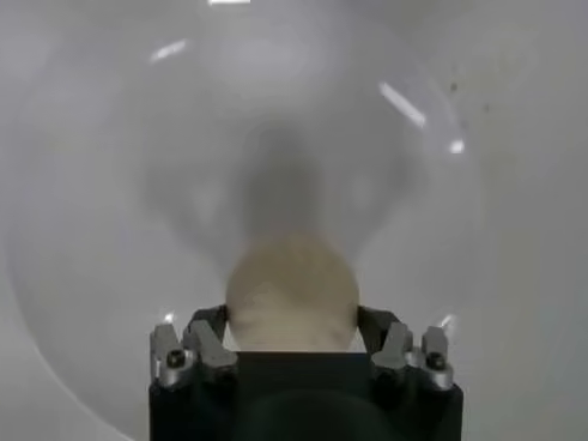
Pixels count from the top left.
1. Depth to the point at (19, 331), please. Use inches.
9.7 inches.
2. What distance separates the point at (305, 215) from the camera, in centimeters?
28.0 centimeters.
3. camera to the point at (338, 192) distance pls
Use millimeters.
283 millimeters.
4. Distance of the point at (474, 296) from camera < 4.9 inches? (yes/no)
No.
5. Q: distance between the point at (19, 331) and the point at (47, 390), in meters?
0.043 meters.
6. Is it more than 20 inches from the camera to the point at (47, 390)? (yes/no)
No.
